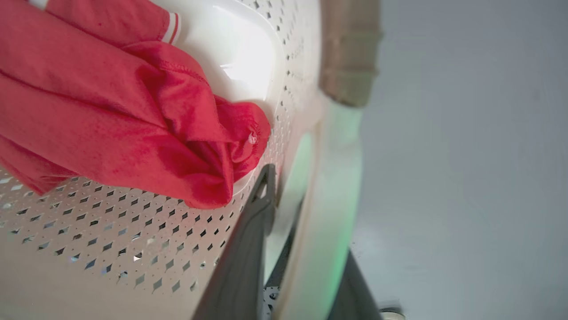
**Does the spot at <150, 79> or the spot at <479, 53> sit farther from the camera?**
spot at <479, 53>

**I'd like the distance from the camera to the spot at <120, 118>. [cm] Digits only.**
17.0

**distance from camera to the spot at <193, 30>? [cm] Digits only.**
19.2

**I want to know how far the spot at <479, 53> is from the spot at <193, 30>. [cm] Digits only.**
41.6

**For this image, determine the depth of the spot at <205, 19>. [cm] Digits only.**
18.8

